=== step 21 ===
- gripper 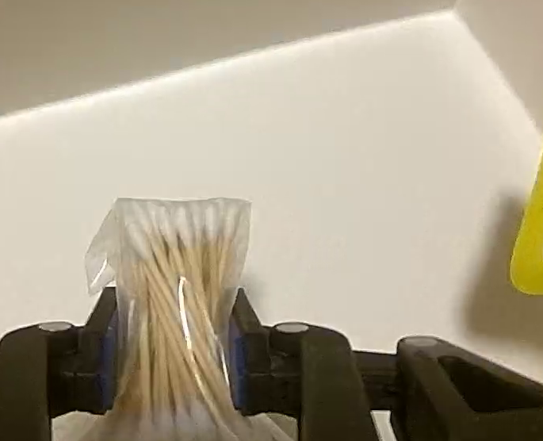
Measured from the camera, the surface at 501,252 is 27.3cm away.
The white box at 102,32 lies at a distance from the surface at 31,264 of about 10.5cm.
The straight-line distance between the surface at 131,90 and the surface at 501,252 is 19.7cm.
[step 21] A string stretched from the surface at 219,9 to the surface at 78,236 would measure 12.1cm.
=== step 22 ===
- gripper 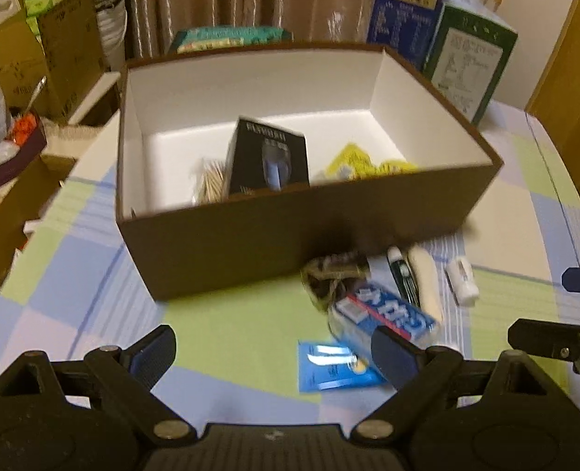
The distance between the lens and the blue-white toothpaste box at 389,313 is 26.2cm.
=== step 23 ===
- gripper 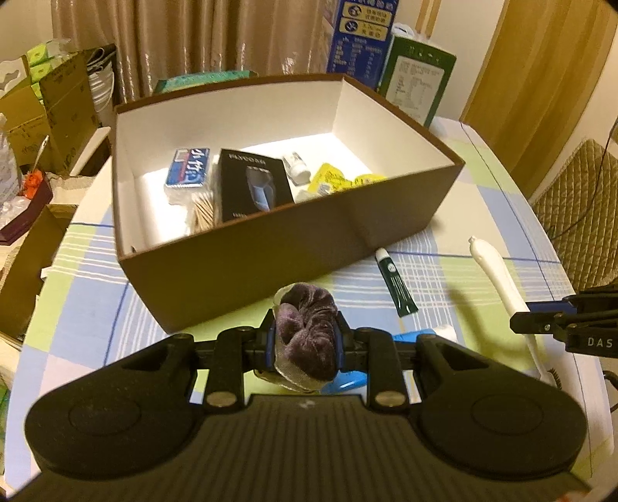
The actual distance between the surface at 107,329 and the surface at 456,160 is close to 41.4cm.
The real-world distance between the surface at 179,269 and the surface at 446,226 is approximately 35.9cm.
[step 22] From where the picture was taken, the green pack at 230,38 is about 53.1cm away.
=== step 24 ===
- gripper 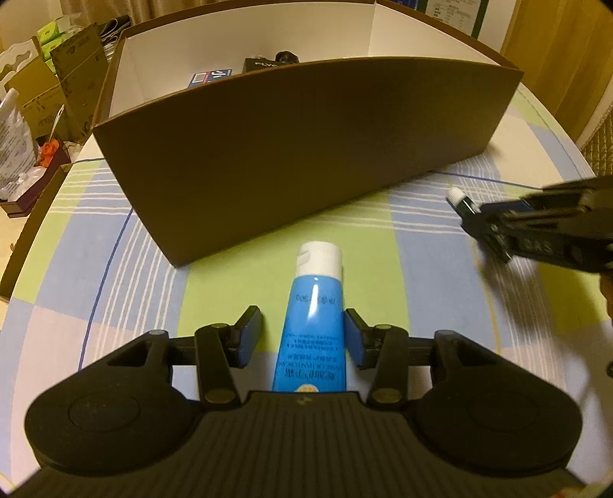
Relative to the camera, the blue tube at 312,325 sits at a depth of 13.6cm.
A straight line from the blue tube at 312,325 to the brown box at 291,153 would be 9.1cm long.
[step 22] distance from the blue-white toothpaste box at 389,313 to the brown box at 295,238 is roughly 9.6cm
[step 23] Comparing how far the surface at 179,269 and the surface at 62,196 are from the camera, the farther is the surface at 62,196.
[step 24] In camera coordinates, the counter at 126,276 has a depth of 18.0cm.
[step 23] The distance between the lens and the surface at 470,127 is 66.4cm.
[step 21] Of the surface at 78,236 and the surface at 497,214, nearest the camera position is the surface at 78,236.
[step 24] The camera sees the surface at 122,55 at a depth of 18.2cm.
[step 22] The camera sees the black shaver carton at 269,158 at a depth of 33.9cm.
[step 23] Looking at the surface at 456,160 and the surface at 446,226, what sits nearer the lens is the surface at 456,160.
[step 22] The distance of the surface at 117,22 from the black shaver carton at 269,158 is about 132.4cm.
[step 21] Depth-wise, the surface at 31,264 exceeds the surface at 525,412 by 15.8cm.
